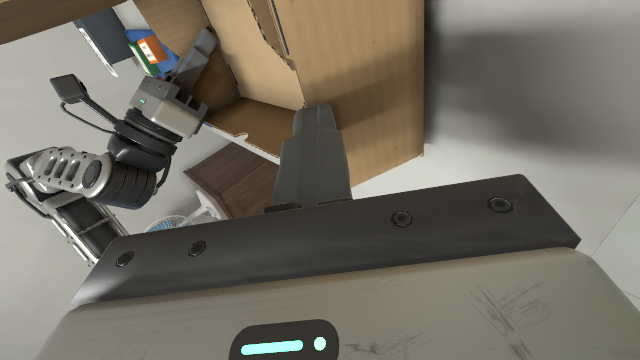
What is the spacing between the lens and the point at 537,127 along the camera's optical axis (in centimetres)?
15.6

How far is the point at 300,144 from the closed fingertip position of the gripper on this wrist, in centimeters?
3.9

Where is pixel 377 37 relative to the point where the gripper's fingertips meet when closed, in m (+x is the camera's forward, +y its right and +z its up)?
(-0.011, 0.032, 0.042)

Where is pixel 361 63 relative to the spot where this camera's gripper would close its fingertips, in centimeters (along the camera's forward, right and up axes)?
(-0.7, 2.4, 3.0)

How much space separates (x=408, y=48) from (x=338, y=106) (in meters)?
0.05

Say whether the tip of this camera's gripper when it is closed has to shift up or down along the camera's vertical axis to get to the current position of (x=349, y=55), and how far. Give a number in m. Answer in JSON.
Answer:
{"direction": "up", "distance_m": 0.032}

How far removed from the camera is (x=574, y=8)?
4.63 inches

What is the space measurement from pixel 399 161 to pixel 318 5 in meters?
0.12

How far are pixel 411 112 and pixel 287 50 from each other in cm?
9.2

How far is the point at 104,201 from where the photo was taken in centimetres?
30.7

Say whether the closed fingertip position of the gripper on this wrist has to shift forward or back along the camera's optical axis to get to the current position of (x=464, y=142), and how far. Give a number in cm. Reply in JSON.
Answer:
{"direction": "forward", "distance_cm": 4.5}

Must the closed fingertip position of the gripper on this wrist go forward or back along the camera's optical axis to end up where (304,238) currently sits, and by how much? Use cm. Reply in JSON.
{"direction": "back", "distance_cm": 8.7}

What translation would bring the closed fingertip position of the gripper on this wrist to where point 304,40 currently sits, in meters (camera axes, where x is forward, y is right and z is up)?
(-0.024, -0.005, 0.033)

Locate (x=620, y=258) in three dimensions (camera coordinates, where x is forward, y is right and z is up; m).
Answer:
(0.924, 1.046, -0.273)

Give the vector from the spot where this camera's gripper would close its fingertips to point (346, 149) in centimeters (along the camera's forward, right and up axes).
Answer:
(2.0, 1.9, -1.3)

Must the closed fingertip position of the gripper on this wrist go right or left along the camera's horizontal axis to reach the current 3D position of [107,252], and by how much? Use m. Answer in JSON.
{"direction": "left", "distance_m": 0.056}

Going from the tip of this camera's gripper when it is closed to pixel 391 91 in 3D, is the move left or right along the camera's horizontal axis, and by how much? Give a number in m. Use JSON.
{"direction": "right", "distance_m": 0.045}

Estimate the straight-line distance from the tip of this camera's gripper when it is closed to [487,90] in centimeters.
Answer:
10.8

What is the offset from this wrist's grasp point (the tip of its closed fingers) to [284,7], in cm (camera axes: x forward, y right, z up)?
(-3.5, -1.3, 4.2)

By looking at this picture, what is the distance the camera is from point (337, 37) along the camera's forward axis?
5.13 inches
